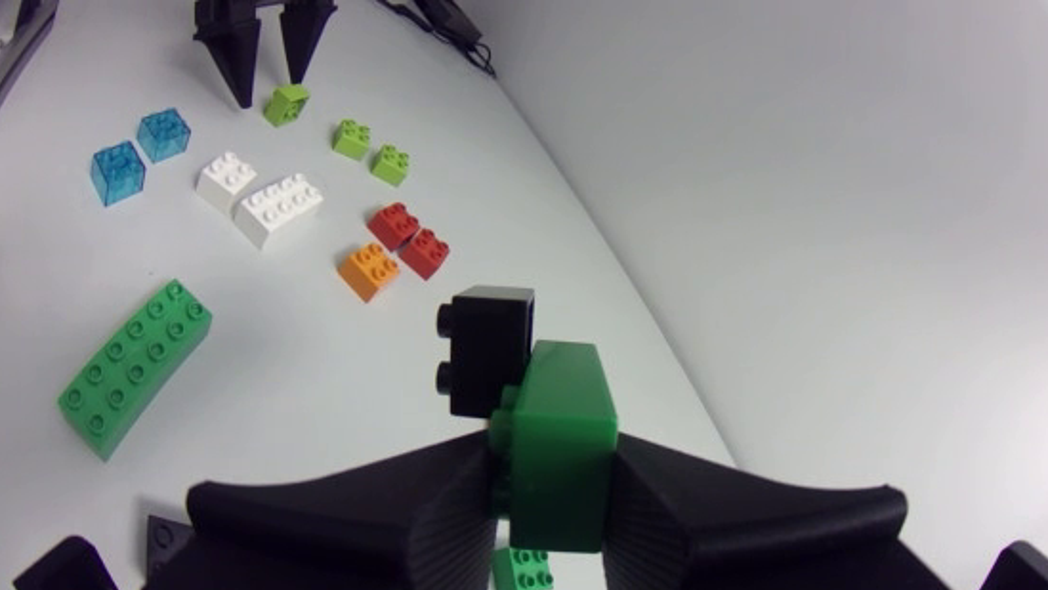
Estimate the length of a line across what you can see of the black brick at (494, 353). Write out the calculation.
Physical size ~ 2.0 cm
Edges: (451, 353), (529, 353)
Apparent size = 529 - 451 = 78 px
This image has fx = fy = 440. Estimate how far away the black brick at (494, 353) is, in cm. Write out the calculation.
Depth = focal length * physical size / apparent size = 440 * 2.0 / 78 = 11.3 cm
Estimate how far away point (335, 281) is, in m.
0.271
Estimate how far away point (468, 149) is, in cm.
56.2
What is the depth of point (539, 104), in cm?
86.2
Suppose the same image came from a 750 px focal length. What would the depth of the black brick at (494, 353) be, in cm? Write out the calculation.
Depth = focal length * physical size / apparent size = 750 * 2.0 / 78 = 19.2 cm
